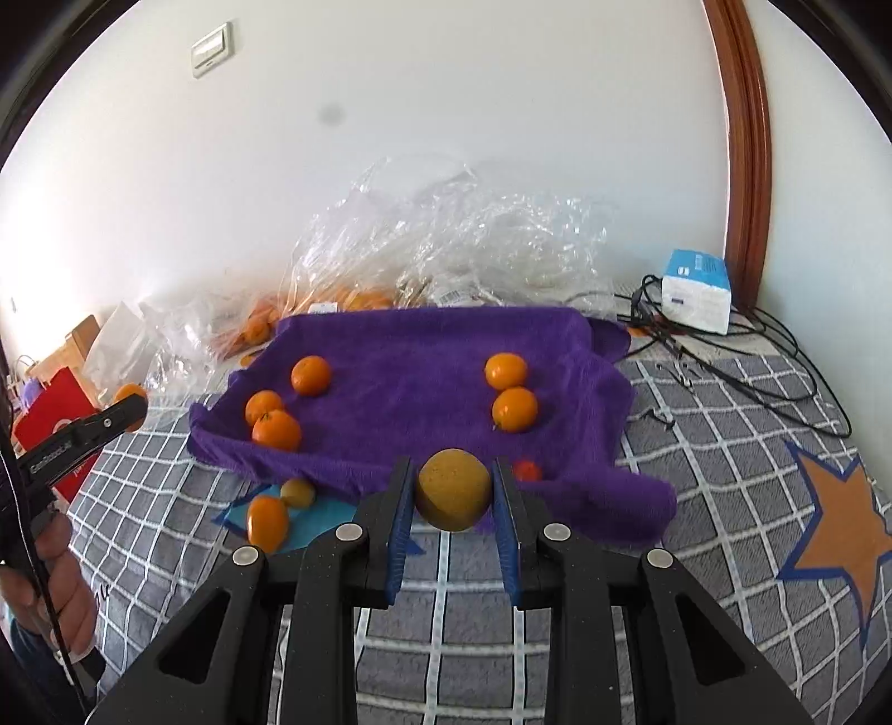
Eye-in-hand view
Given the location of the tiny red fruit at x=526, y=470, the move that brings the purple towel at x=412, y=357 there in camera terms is 8 cm right, 8 cm down and 15 cm back.
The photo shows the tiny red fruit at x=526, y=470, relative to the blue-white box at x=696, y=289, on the left.
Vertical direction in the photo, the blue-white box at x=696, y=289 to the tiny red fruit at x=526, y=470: down.
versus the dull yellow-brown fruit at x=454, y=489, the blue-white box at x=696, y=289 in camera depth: farther
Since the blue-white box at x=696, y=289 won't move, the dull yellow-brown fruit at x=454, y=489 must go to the right in the image to meet it.
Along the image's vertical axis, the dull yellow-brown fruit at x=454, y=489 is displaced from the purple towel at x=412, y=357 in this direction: down.
